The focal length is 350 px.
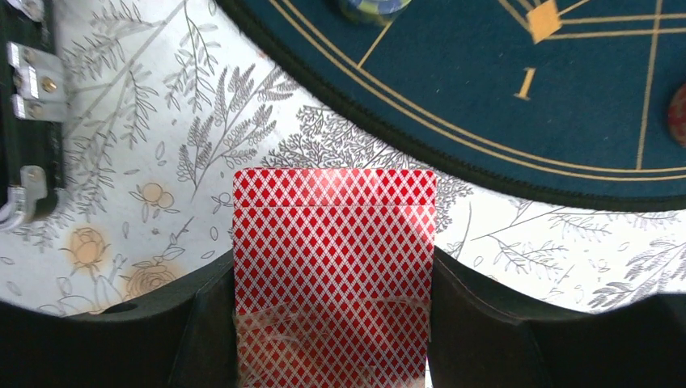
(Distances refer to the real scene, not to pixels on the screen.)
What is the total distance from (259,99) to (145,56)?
0.190ft

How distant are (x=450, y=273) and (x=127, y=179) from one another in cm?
16.3

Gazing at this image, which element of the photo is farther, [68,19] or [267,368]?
[68,19]

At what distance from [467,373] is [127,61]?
194mm

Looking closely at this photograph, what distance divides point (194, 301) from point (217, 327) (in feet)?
0.048

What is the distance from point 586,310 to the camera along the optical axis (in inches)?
8.35

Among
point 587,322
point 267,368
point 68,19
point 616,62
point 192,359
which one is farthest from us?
point 616,62

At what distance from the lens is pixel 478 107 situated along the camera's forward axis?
183mm

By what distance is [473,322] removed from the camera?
0.080 m

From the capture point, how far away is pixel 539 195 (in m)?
0.192

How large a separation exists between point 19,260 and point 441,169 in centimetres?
22.4

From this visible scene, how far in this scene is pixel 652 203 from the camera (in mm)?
201

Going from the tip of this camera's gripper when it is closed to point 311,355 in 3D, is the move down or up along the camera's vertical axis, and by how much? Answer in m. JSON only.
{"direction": "down", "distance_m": 0.031}

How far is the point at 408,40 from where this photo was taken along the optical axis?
0.174 m

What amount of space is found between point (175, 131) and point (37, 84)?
54mm

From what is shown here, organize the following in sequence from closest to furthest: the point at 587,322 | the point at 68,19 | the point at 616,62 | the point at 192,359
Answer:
the point at 587,322, the point at 192,359, the point at 68,19, the point at 616,62

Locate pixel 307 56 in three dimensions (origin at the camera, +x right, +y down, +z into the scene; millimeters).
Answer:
(-18, -69, 171)

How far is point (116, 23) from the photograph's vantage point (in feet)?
0.542

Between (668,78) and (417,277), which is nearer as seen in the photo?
(417,277)

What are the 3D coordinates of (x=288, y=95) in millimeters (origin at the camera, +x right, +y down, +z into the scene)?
(-29, -52, 178)

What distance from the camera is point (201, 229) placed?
0.601ft

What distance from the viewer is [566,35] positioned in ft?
0.594

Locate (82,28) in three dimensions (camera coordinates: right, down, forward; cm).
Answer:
(-12.5, -8.1, 16.4)

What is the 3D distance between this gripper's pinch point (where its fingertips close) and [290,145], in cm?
6.2

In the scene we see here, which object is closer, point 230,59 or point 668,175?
point 230,59

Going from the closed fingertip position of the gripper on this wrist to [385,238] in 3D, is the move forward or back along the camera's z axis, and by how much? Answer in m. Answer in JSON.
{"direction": "back", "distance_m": 0.040}

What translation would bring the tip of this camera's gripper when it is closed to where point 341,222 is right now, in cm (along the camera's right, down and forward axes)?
(0.1, -1.1, -4.2)
